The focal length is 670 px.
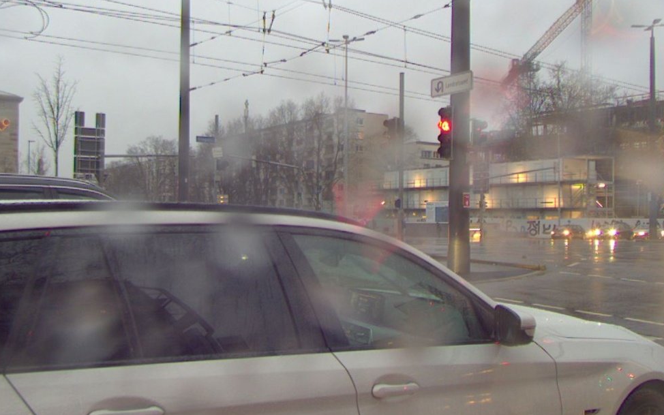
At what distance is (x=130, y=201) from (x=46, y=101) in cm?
2048

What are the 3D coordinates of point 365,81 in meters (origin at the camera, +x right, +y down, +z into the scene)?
(0.72, -2.74, 15.37)

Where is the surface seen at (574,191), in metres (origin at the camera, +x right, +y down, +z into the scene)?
(27.26, -1.79, 79.98)

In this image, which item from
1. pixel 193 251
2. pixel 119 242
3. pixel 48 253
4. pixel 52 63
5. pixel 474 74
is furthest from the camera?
pixel 52 63

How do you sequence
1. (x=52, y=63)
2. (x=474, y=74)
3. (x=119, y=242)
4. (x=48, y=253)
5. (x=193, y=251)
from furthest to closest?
(x=52, y=63)
(x=474, y=74)
(x=193, y=251)
(x=119, y=242)
(x=48, y=253)

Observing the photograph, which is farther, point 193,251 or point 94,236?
point 193,251

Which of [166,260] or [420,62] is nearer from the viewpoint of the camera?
[166,260]

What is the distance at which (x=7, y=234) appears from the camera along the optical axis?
6.16 ft

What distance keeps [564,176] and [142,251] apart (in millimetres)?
79715

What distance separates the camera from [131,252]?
2.12m

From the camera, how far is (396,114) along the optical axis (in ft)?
54.4

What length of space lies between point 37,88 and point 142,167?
70.1 ft

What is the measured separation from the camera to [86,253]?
202cm

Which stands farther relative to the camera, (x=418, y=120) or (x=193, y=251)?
(x=418, y=120)

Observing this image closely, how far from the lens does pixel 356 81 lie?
603 inches

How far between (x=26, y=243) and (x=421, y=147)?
1392cm

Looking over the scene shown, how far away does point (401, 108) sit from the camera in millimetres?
15512

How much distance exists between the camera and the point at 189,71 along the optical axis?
2279 centimetres

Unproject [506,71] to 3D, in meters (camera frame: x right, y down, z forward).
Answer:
(3.65, -2.78, 14.80)

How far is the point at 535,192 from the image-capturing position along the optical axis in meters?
80.3

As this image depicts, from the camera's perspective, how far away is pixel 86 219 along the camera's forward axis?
2.02 m

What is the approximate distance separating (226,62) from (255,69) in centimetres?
101

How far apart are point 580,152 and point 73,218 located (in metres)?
84.4
